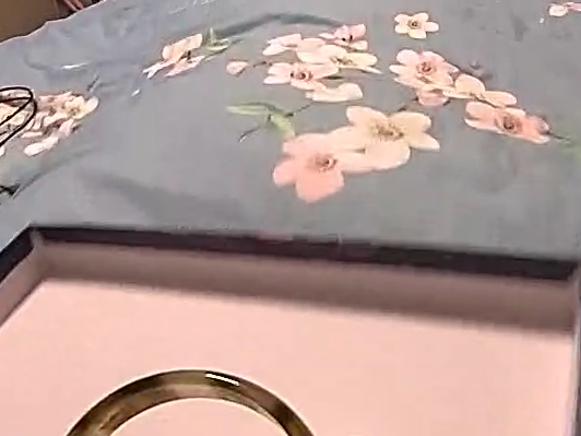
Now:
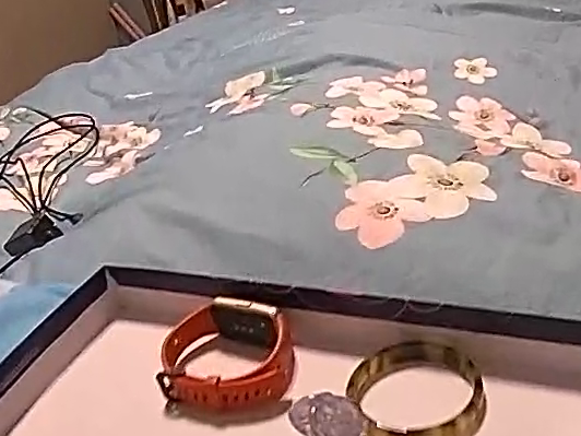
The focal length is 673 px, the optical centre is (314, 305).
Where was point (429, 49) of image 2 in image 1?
[369, 6]
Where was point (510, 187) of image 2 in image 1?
[453, 136]
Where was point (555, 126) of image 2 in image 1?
[499, 77]
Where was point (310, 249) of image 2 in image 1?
[247, 205]
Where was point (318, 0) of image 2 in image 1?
out of view
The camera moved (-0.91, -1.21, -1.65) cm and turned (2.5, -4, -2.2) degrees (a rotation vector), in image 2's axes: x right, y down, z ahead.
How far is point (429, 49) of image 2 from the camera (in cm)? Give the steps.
Same point in image 1: (369, 6)
Lens distortion: too large to triangulate
Estimated depth ~ 91.0 cm
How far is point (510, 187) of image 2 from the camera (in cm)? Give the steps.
Same point in image 1: (453, 136)
Lens distortion: too large to triangulate
Estimated depth ~ 57.6 cm
